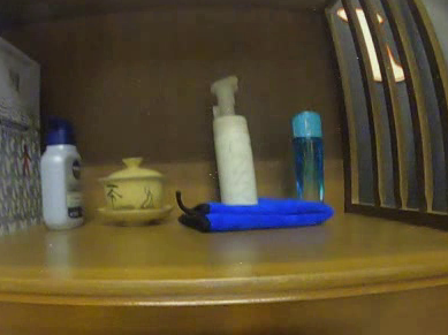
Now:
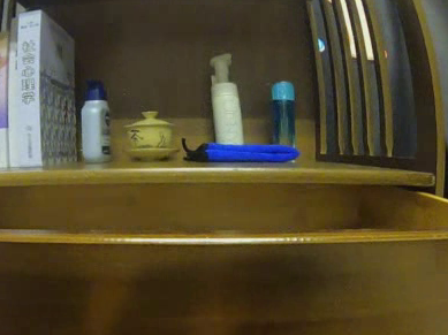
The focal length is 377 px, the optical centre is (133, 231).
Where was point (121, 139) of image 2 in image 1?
[96, 197]
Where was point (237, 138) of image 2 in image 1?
[249, 191]
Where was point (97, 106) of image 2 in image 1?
[61, 153]
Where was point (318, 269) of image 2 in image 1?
moved
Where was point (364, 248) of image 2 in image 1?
moved
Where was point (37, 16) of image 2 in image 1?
out of view
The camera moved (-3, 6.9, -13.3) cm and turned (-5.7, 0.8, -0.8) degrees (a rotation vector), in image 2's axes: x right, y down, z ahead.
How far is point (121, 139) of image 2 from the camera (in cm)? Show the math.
In image 1: (96, 197)
Lens distortion: too large to triangulate
Estimated depth ≈ 65.3 cm
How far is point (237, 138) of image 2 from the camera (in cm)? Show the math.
In image 1: (249, 191)
Lens distortion: too large to triangulate
Estimated depth ≈ 55.2 cm
